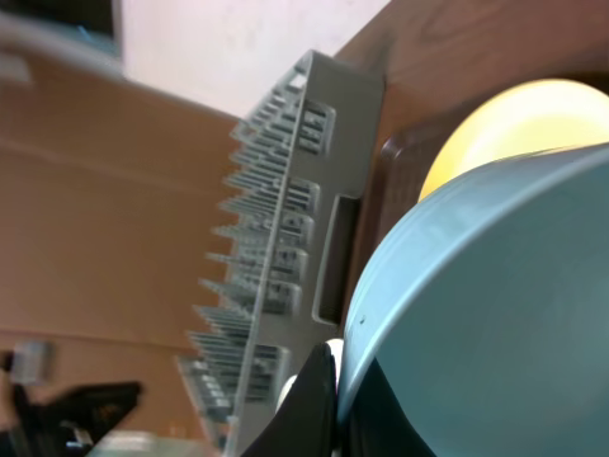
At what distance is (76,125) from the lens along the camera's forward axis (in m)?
0.93

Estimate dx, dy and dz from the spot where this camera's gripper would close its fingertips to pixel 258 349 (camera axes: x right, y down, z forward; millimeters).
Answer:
(-56, 96, 355)

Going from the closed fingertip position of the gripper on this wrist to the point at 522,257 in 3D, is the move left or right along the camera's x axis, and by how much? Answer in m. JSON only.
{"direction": "right", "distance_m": 0.059}

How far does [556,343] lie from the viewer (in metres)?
0.13

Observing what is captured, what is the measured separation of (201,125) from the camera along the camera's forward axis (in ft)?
3.31

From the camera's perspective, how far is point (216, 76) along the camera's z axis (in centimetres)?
89.2

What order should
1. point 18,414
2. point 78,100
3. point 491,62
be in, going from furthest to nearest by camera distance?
point 78,100 > point 18,414 > point 491,62

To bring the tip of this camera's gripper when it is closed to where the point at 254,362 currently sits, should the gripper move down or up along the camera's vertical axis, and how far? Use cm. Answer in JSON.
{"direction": "down", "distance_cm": 11.0}

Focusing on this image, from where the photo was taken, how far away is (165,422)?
1019 mm

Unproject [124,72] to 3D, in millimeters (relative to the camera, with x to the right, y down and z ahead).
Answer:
(-405, -353, 961)

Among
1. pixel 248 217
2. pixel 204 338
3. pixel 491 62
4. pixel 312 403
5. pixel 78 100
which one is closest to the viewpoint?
pixel 312 403

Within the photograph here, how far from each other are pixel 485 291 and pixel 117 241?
96.4cm

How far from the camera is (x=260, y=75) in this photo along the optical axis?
0.84 metres

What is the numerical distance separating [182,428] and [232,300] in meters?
0.44

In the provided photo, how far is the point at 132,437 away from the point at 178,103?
30.86 inches

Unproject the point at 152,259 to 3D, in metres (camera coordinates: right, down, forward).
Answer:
(-0.349, 0.072, 0.985)

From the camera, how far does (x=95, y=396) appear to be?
1.441 feet

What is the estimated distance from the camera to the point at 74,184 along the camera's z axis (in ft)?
3.06

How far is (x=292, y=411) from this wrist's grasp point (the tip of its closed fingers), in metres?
0.03

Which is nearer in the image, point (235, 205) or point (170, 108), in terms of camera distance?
point (235, 205)

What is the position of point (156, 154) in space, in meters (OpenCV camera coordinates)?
(-0.340, -0.173, 0.981)

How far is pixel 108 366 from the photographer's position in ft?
3.19

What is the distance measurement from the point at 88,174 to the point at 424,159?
0.81 metres

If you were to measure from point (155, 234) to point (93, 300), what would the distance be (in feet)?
0.64

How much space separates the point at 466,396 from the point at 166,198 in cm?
94.3

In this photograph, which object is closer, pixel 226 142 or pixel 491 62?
pixel 491 62
